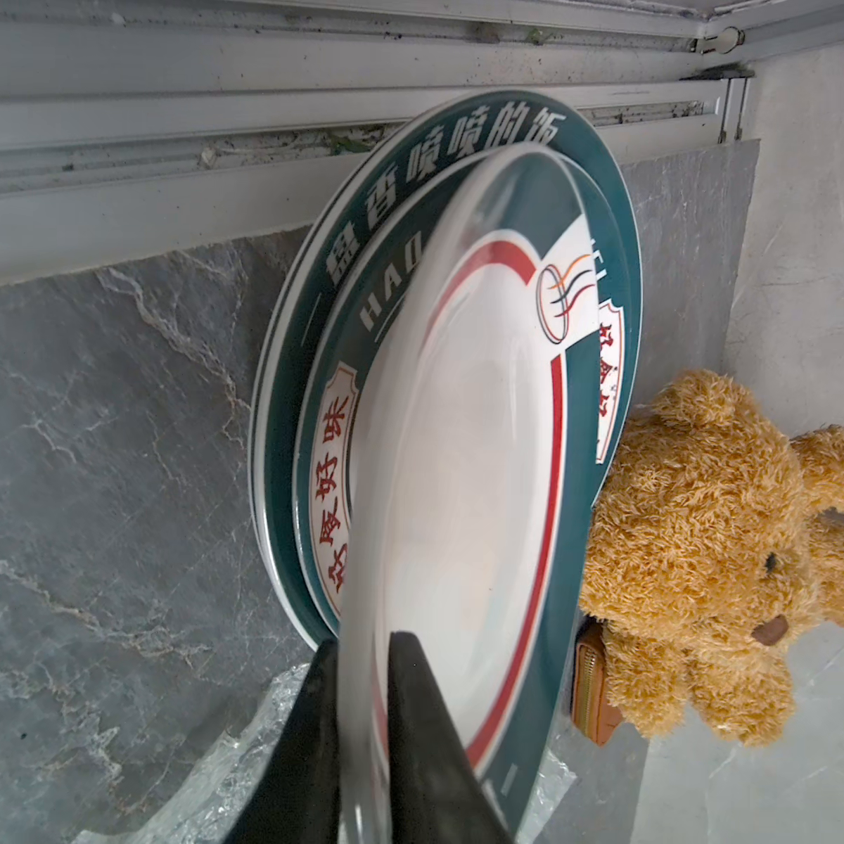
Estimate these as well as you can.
### how much further forward from the fingertips to the brown teddy bear
(in centimetres) Leave out the unit.
9.9

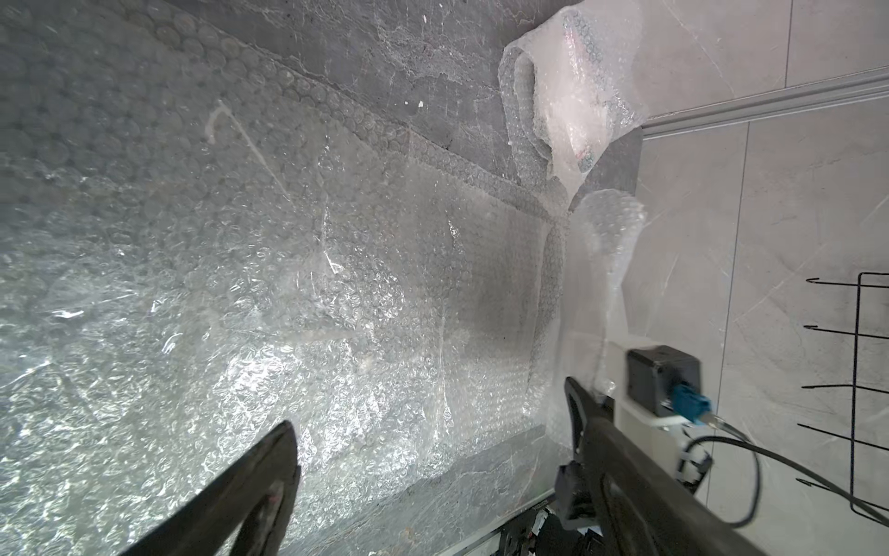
### how much further forward from the fingertips to the bubble wrap sheet @ (260, 261)
(in centimetres) Leave out the unit.
11.5

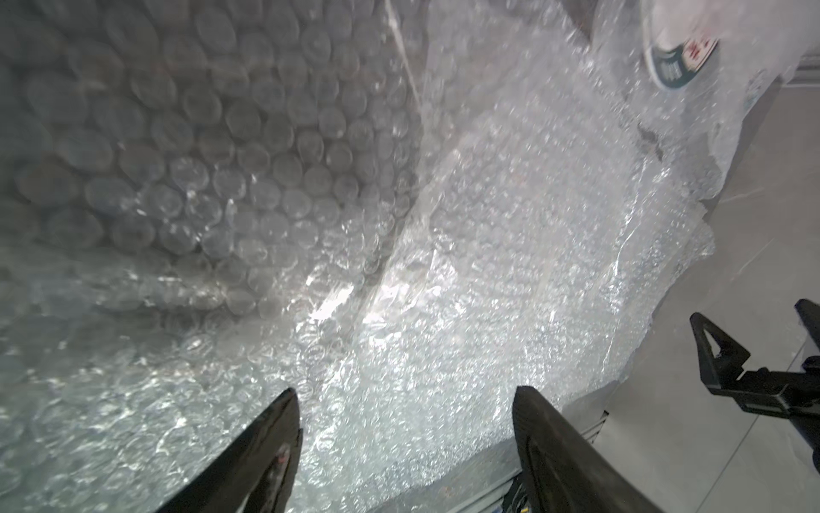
### how much further forward from the fingertips to the bubble wrap sheet @ (368, 204)
(in centimetres) Leave out the unit.
4.9

